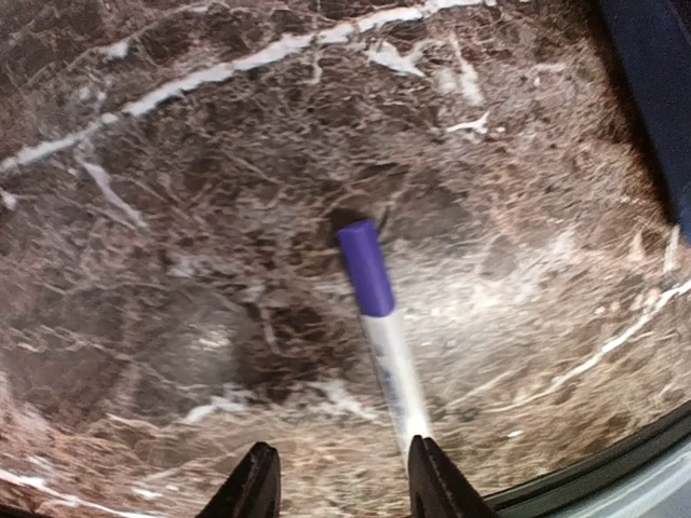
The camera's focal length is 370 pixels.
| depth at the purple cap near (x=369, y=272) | 4.6 inches. |
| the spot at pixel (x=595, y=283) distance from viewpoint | 5.5 inches. |
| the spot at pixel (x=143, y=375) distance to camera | 4.9 inches. |
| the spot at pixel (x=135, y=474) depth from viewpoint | 5.2 inches. |
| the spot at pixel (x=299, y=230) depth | 4.7 inches. |
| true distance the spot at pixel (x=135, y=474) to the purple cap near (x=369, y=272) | 5.5 inches. |
